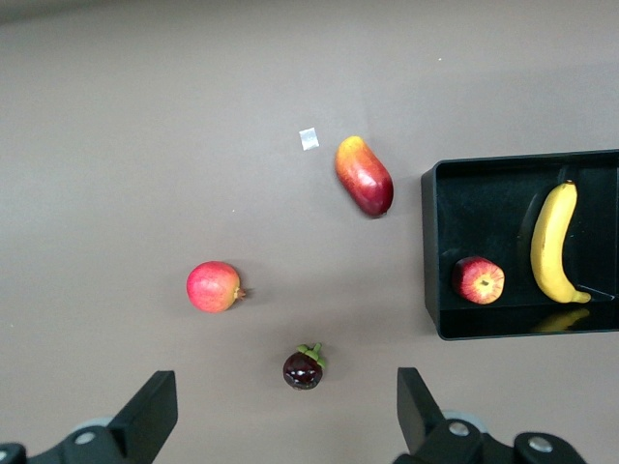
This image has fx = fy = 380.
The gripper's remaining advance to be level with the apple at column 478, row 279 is 36.6 centimetres.
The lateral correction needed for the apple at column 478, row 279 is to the right.
